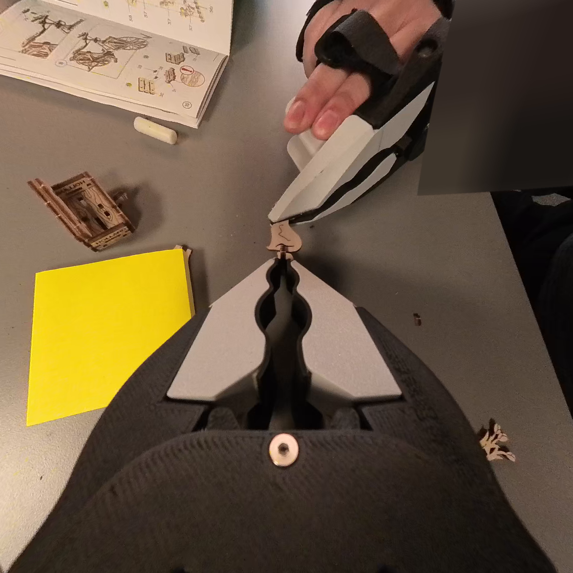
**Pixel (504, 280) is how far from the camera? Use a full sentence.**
Pixel (504, 280) lies at roughly 17.8 cm from the camera.

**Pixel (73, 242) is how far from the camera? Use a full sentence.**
Pixel (73, 242) lies at roughly 14.6 cm from the camera.

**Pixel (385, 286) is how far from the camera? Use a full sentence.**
Pixel (385, 286) lies at roughly 16.4 cm from the camera.

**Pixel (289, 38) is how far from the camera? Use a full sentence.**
Pixel (289, 38) lies at roughly 23.2 cm from the camera.

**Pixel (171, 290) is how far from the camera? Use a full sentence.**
Pixel (171, 290) lies at roughly 13.6 cm from the camera.

